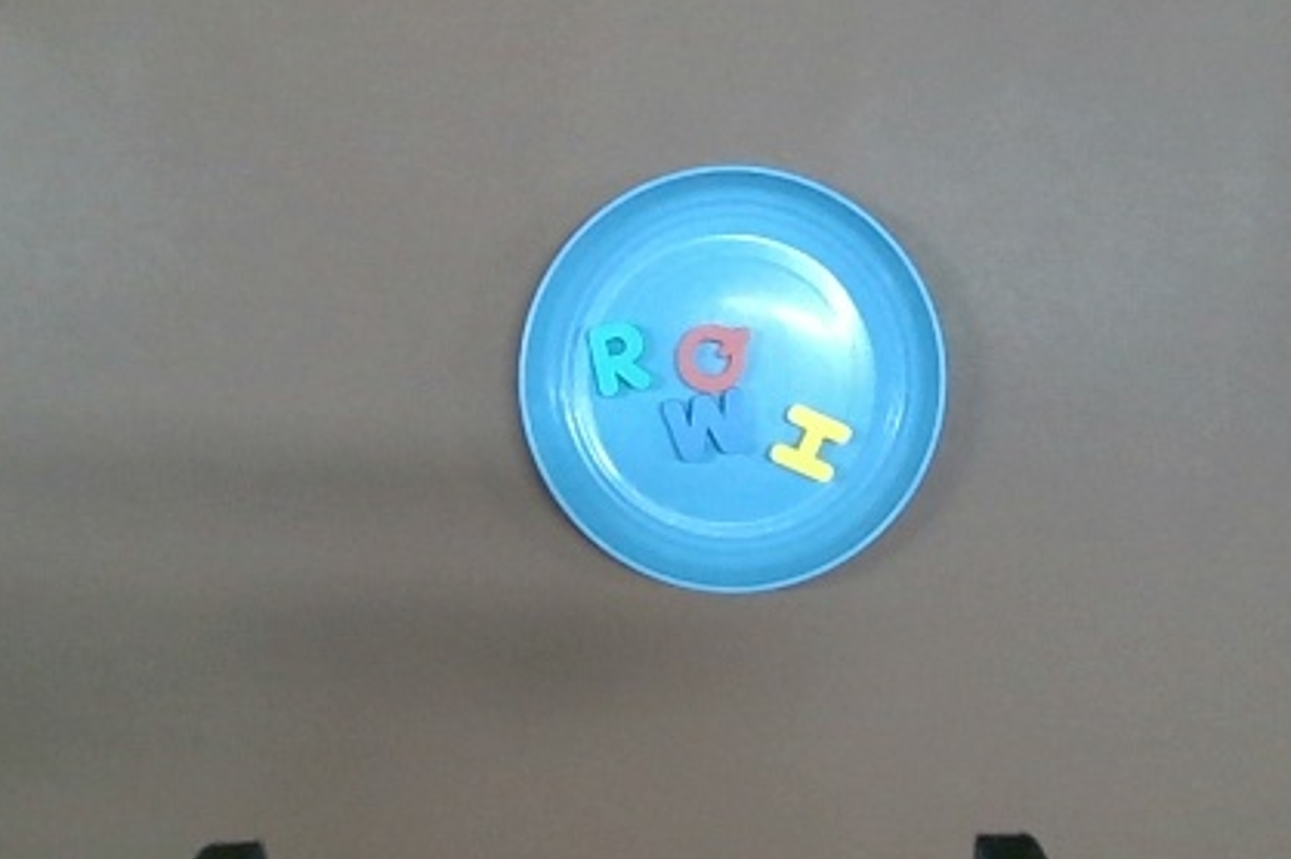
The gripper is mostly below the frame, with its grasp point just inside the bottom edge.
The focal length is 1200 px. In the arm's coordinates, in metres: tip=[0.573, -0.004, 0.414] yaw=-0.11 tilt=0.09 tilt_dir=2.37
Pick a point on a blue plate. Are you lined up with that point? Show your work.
Blue plate: at (736, 344)
Where the gripper would land: (737, 492)
Offset right in the picture ≈ 0.000 m
Offset up in the picture ≈ 0.070 m
Picture right, in the arm's axes = (cos(yaw), sin(yaw)) = (cos(-0.11), sin(-0.11)) = (0.994, -0.110)
Picture up, in the arm's axes = (-sin(yaw), cos(yaw)) = (0.110, 0.994)
Move = offset right × picture right + offset up × picture up = 0.000 × (0.994, -0.110) + 0.070 × (0.110, 0.994) = (0.008, 0.070) m
Goal = tip + move = (0.573, -0.004) + (0.008, 0.070) = (0.581, 0.066) m
Length of the move = √(0.008² + 0.070²) = 0.070 m
Lined up (within 0.02 m)? 0.070 ≥ 0.02, so no
